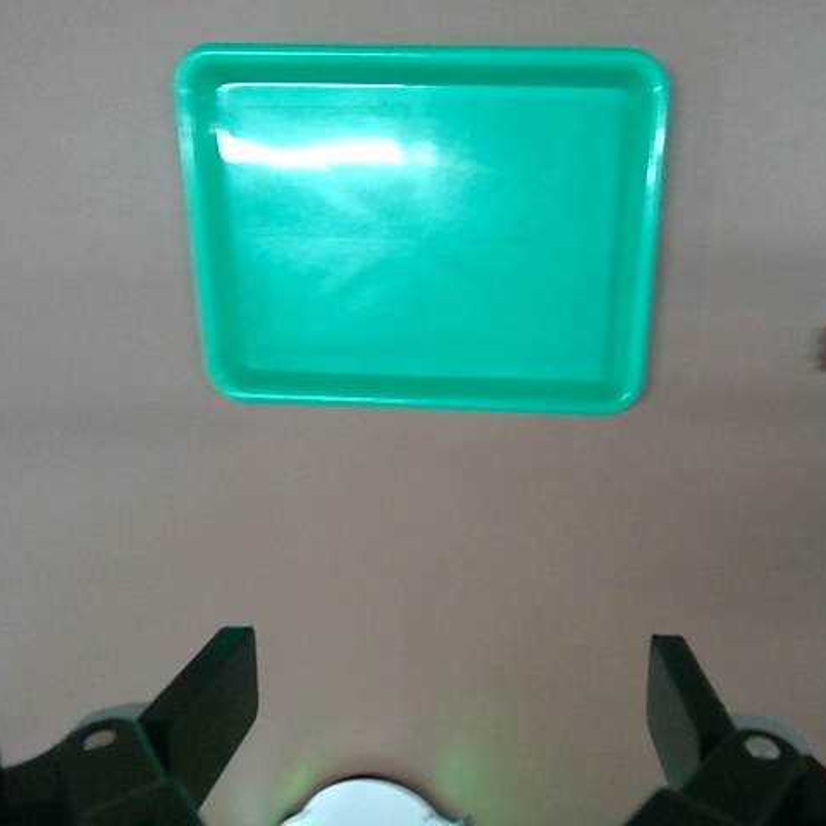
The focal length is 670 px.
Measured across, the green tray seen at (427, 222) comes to 33.8 cm.
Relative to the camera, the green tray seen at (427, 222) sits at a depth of 49.6 cm.
